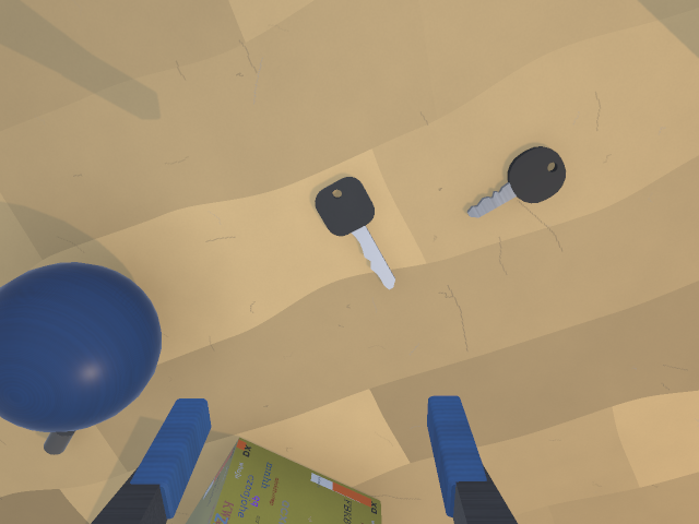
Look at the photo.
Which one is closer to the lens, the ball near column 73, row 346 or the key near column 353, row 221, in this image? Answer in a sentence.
The nearer to the camera, of the ball near column 73, row 346 and the key near column 353, row 221, is the ball.
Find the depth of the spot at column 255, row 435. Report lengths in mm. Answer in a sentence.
The spot at column 255, row 435 has a depth from the camera of 244 mm.
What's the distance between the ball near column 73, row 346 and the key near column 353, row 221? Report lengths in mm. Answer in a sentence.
As the crow flies, the ball near column 73, row 346 to the key near column 353, row 221 is 114 mm.
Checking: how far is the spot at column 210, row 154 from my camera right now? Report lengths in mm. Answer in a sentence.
The spot at column 210, row 154 has a depth from the camera of 190 mm.
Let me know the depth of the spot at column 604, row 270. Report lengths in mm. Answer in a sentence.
The estimated depth of the spot at column 604, row 270 from the camera is 205 mm.
